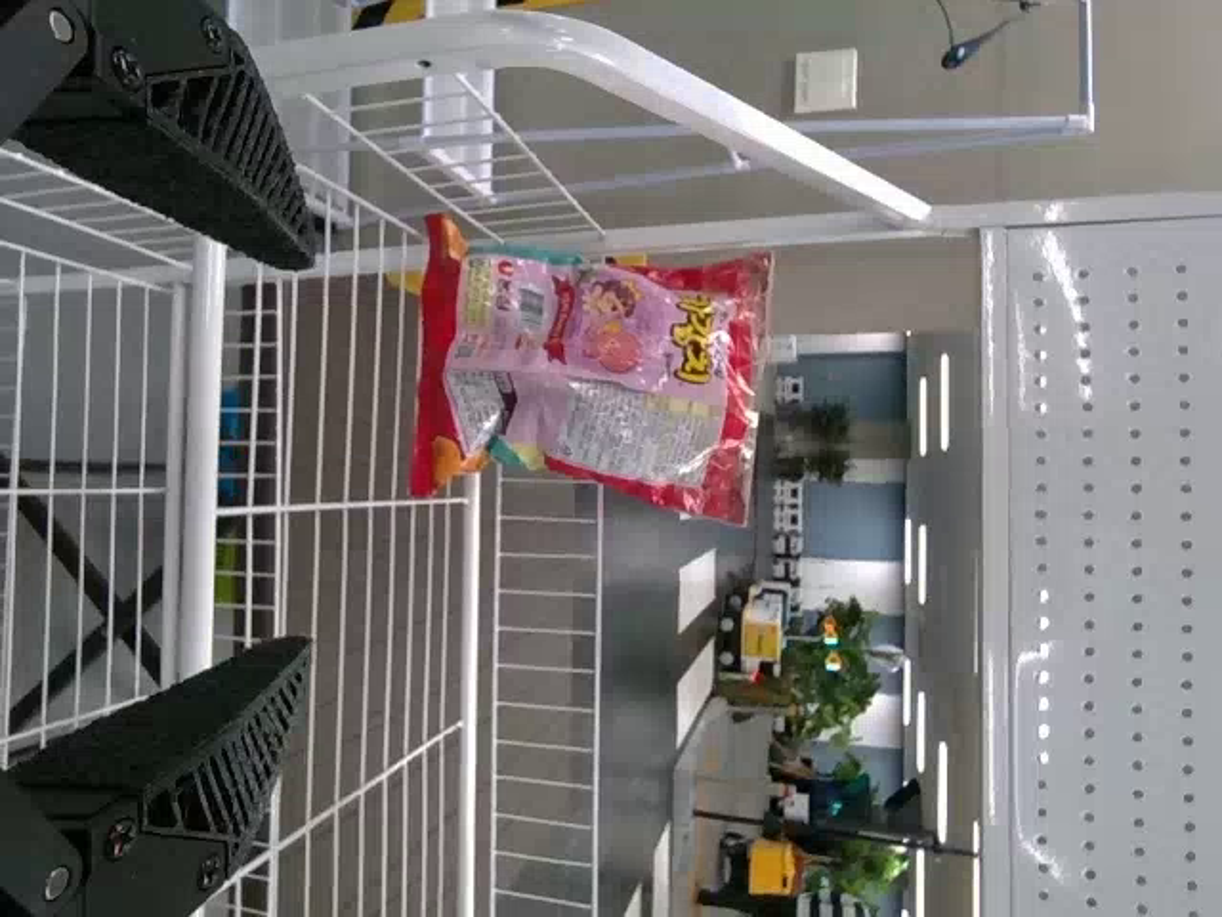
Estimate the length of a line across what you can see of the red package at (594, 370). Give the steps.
Real size ≈ 21.0 cm
Edges: (422, 355), (755, 384)
Size in pixels = √((755 - 422)² + (384 - 355)²) = 334 px
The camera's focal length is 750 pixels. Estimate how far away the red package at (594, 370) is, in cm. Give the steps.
Distance from the camera = focal length · real size / size in pixels = 750 · 21.0 / 334 = 47.2 cm
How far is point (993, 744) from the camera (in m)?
0.45
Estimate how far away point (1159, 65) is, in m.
1.30
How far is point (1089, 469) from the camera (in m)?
0.44
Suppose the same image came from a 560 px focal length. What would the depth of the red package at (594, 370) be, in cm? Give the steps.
Distance from the camera = focal length · real size / size in pixels = 560 · 21.0 / 334 = 35.2 cm
